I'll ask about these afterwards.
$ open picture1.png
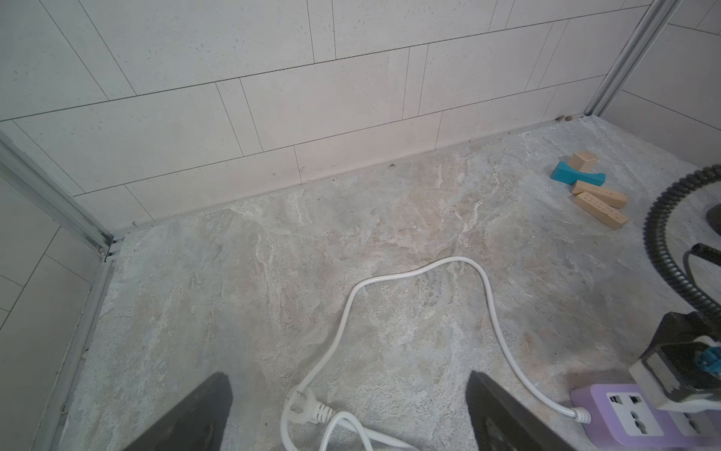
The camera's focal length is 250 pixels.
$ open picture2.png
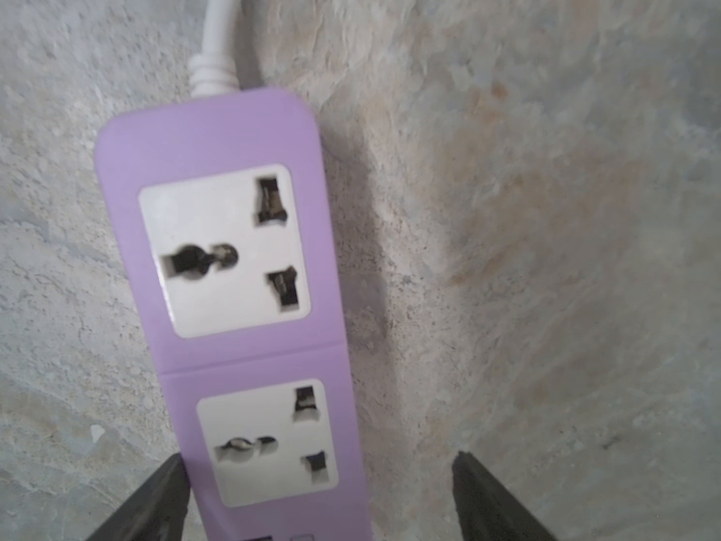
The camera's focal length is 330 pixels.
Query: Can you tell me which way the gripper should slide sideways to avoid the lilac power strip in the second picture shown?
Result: Right.
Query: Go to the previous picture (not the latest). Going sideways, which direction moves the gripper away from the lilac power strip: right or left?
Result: Left.
